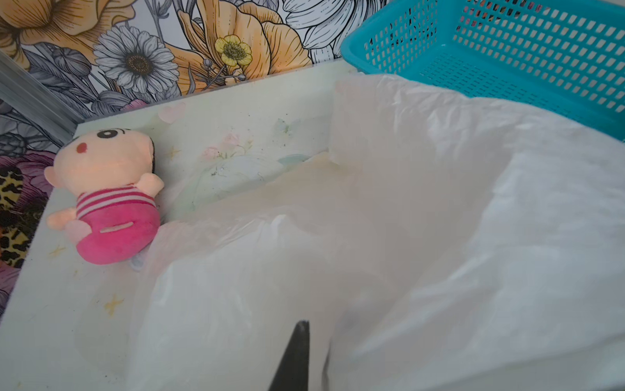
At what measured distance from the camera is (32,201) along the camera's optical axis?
18.29 inches

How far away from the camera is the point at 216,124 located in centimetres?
46.0

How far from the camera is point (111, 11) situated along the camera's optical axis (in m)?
0.41

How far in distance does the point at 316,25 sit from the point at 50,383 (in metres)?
0.58

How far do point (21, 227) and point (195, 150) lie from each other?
0.954 feet

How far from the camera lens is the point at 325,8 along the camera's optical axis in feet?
1.44

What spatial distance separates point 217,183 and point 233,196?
1.56 inches

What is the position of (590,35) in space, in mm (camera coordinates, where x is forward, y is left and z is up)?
(318, -365, 196)

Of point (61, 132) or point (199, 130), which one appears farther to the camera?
point (61, 132)

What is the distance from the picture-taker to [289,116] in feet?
1.45

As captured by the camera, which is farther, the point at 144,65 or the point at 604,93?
the point at 144,65

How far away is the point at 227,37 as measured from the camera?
0.46 metres

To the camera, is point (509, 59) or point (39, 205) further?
point (39, 205)

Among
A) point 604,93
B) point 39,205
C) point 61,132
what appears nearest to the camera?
point 604,93

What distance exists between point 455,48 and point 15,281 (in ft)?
2.57

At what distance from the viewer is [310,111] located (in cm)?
44.0

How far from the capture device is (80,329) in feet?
1.09

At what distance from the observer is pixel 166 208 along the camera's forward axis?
395 millimetres

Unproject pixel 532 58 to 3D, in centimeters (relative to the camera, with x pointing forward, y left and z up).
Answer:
(37.8, -33.7, 19.6)

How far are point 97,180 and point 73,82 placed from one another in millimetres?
280

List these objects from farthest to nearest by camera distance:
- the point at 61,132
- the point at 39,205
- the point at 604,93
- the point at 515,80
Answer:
the point at 61,132 → the point at 39,205 → the point at 515,80 → the point at 604,93

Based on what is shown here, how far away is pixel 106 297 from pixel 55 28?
389 mm

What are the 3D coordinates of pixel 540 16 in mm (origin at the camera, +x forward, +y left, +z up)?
(346, -323, 237)
